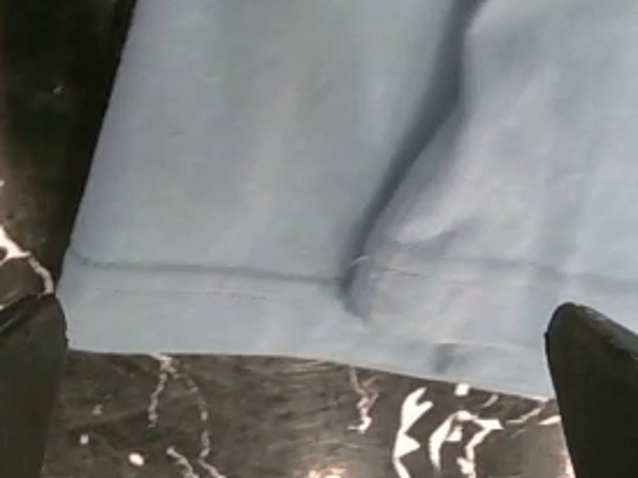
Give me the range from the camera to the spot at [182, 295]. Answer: Depth: 21.1 cm.
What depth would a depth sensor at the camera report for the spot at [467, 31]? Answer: That's 20.5 cm.
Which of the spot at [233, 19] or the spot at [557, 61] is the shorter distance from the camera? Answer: The nearer one is the spot at [233, 19].
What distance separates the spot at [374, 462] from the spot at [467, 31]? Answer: About 12.5 cm apart.
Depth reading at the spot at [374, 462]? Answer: It's roughly 26.0 cm from the lens.
